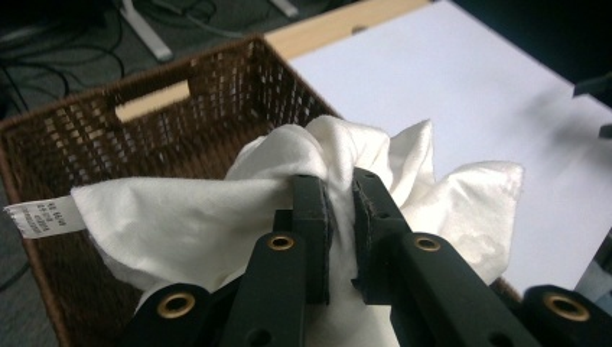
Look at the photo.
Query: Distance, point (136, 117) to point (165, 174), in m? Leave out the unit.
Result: 0.074
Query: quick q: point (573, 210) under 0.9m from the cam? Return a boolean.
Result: true
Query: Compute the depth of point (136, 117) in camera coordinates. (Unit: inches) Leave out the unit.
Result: 13.0
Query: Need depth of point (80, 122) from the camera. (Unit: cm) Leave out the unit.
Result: 28.9
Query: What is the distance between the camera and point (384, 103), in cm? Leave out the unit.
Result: 51.2
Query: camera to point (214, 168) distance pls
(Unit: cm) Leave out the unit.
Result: 38.6
